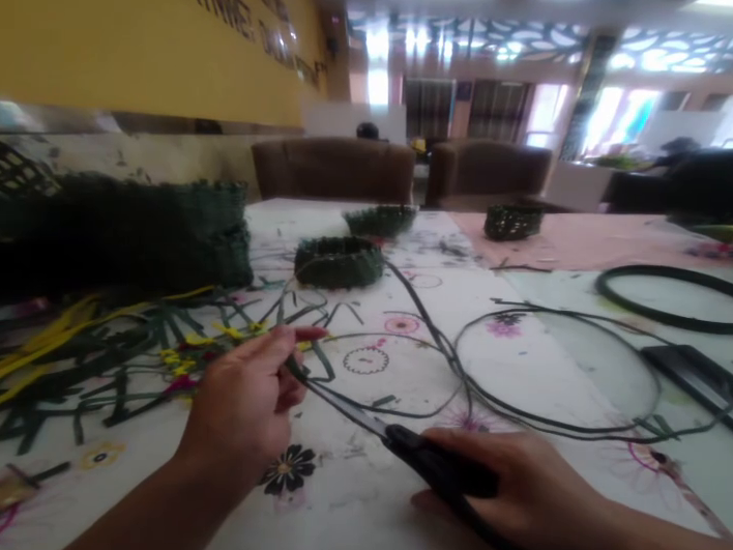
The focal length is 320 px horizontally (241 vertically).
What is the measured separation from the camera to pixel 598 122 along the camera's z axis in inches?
214.88

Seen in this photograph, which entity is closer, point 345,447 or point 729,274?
point 345,447

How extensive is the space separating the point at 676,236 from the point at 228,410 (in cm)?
124.6

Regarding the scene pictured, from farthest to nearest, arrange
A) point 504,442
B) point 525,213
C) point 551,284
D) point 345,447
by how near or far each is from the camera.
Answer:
point 525,213 > point 551,284 > point 345,447 > point 504,442

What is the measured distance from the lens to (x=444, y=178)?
1.644 meters

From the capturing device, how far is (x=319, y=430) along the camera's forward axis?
0.309 metres

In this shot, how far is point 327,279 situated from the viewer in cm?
58.9

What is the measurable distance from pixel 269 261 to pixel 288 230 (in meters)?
0.239

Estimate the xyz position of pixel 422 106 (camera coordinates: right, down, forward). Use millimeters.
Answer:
(838, -3231, 4861)

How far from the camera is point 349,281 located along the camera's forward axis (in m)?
0.592

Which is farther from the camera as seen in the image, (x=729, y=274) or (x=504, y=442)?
(x=729, y=274)

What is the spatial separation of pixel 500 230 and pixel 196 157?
1.193 meters

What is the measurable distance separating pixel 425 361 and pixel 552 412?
15.6cm

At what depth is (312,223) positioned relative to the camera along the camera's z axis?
3.250 ft

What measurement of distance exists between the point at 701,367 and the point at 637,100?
745.9 cm

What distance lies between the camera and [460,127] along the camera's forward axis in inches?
187.23

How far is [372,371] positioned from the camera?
1.263 feet

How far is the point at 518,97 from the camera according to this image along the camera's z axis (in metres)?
5.077

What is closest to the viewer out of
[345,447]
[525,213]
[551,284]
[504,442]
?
[504,442]

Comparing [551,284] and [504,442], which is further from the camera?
[551,284]

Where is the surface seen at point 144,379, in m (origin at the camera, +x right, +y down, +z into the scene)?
(-0.250, 0.159, 0.396)

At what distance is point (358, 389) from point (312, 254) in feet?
1.022

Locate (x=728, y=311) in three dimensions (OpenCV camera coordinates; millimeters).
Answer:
(637, 83, 479)
